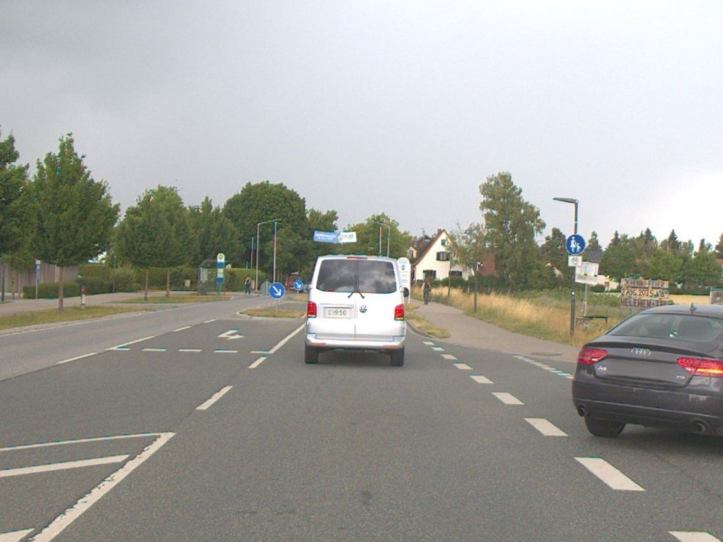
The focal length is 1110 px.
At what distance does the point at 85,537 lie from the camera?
663 centimetres

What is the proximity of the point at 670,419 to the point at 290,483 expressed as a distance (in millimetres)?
3696

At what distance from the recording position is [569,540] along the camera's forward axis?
675 centimetres

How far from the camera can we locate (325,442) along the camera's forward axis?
10471mm

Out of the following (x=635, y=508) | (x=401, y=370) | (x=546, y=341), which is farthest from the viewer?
(x=546, y=341)

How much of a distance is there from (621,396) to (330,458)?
2.78m

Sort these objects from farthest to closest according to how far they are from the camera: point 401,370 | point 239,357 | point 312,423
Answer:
1. point 239,357
2. point 401,370
3. point 312,423

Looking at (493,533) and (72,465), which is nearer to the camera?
(493,533)

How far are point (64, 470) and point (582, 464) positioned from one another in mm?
4271

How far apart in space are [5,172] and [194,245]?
39.2 meters

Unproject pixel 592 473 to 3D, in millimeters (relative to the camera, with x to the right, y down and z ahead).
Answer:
(1886, 1577, 9074)

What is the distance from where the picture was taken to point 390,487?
8.27m

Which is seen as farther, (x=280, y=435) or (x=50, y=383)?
(x=50, y=383)

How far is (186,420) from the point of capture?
1183cm

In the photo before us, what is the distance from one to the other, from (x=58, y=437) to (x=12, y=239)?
2814 centimetres

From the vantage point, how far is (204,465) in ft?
30.2

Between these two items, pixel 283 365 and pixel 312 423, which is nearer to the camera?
pixel 312 423

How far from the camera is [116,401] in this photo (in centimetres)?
1376

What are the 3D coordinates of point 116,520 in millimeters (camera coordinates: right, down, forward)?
(-1531, 1482, 6969)

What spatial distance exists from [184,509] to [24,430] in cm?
421

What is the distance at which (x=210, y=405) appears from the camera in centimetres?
1352

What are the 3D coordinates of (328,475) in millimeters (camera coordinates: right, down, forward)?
(-262, 1525, 8710)

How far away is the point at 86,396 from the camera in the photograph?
14191 mm
